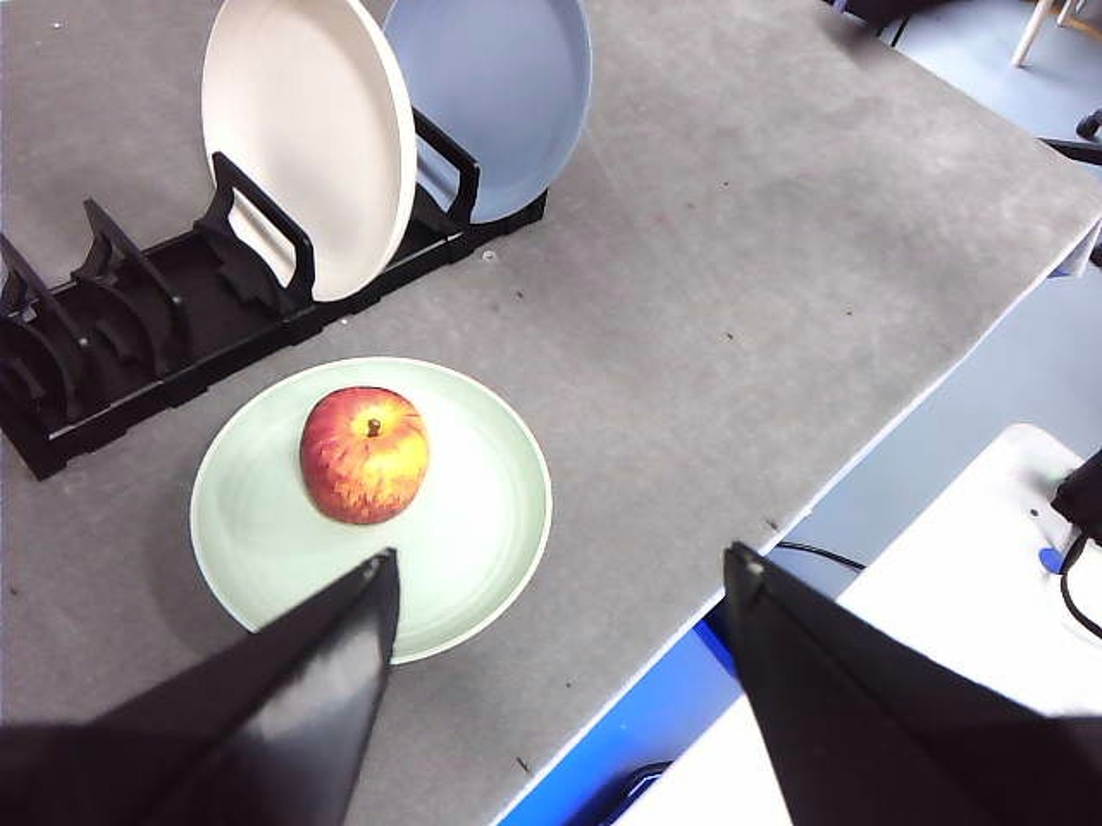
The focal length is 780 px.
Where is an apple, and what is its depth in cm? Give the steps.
Location: (365, 439)
Opposite edges: (364, 388), (364, 523)
Span in the image = 523 - 388 = 135 px
True span ≈ 7.8 cm
Depth = focal length · true span / span in the image = 780 · 7.8 / 135 = 45.1 cm
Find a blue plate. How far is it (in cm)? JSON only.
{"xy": [500, 69], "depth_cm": 58.1}
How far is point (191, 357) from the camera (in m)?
0.485
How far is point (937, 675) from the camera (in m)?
0.088
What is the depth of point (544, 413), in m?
0.533
